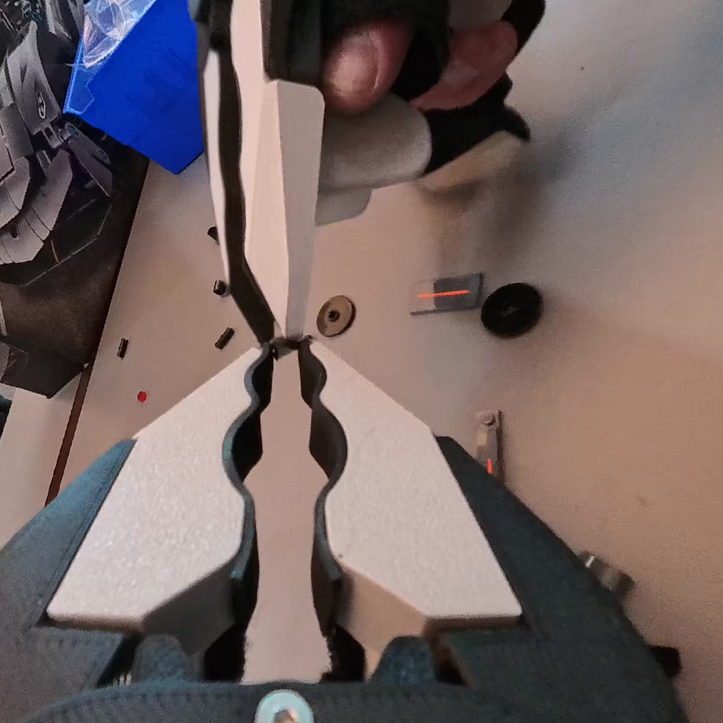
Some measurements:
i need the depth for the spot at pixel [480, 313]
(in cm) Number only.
21.6
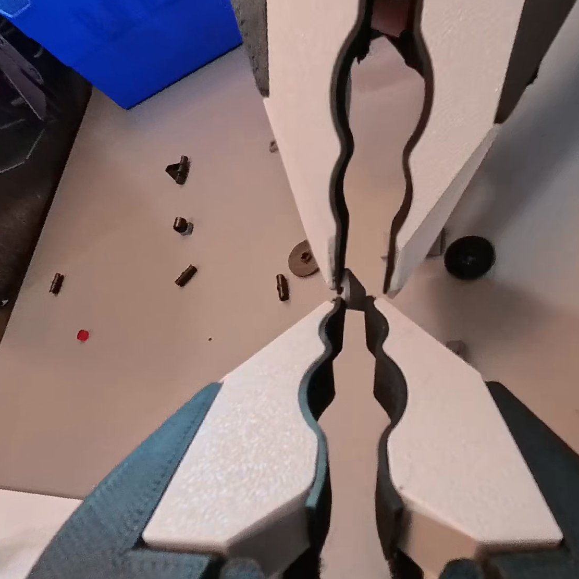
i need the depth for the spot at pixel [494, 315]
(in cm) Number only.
18.0
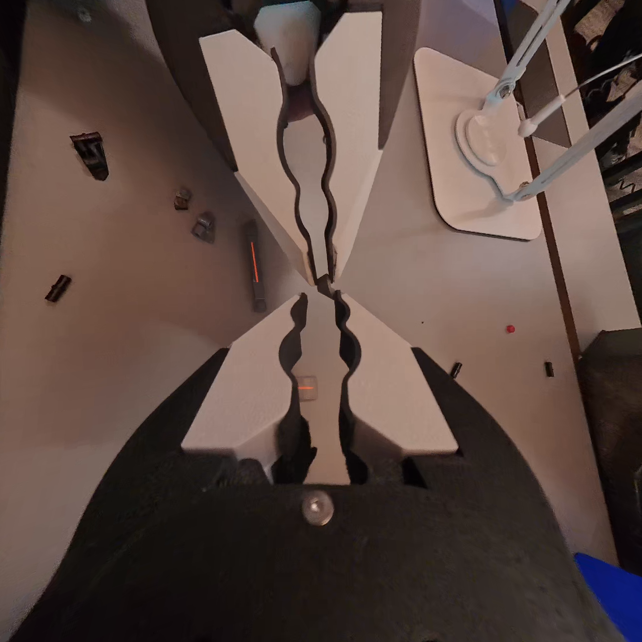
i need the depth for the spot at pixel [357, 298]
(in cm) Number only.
22.8
